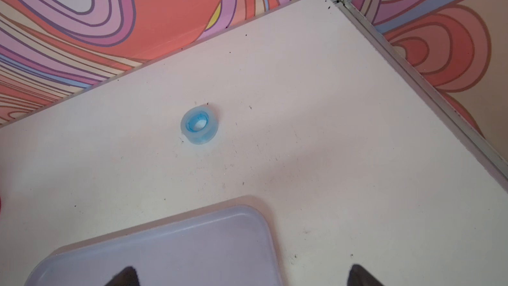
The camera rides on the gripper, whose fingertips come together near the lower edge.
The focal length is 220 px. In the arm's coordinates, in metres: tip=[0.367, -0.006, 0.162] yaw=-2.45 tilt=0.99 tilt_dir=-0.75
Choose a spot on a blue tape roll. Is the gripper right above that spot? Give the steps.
Blue tape roll: pixel (200, 125)
Where the gripper would land: (274, 283)
Gap right in the image ≈ -0.102 m
Gap up in the image ≈ 0.199 m
Image right, in the arm's axes = (cos(yaw), sin(yaw)) = (cos(-2.45), sin(-2.45)) = (-0.770, -0.638)
Image up, in the arm's axes = (-sin(yaw), cos(yaw)) = (0.638, -0.770)
Move = gap right · image right + gap up · image up = -0.102 · (-0.770, -0.638) + 0.199 · (0.638, -0.770) = (0.206, -0.088) m
Target = tip + move = (0.367, -0.006) + (0.206, -0.088) = (0.573, -0.094) m
Distance to move = √(0.206² + (-0.088)²) = 0.224 m
Lined up (within 0.02 m)? 0.224 ≥ 0.02, so no
